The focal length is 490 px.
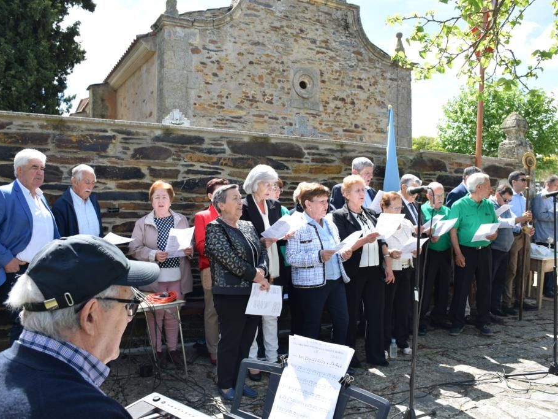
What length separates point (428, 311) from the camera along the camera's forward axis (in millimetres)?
6999

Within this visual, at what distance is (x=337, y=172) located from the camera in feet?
23.2

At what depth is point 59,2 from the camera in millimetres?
13996

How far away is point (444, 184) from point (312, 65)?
668cm

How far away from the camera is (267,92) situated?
1289 centimetres

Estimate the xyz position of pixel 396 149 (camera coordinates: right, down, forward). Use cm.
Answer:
(183, -93, 766)

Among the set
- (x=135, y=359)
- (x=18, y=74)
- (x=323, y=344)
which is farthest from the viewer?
(x=18, y=74)

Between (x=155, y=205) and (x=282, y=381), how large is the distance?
329cm

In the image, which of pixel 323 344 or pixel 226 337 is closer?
pixel 323 344

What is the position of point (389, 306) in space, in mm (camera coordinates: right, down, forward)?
(1208, 1061, 5409)

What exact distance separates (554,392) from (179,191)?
4.40 metres

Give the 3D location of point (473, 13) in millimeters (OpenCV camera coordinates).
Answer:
(2018, -2024, 5108)

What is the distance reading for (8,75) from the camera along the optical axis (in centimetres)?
1229

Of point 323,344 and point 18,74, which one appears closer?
point 323,344

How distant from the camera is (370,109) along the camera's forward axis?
1431cm

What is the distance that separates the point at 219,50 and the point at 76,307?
457 inches

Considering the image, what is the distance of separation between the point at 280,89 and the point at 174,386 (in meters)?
9.85

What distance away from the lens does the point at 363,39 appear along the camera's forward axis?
14.2m

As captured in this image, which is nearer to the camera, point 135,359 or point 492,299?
point 135,359

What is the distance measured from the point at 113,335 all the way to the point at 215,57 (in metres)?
11.4

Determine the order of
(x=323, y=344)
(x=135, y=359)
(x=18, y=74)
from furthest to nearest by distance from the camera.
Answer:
(x=18, y=74), (x=135, y=359), (x=323, y=344)

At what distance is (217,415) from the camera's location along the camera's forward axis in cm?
388

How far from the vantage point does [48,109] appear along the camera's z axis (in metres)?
13.3
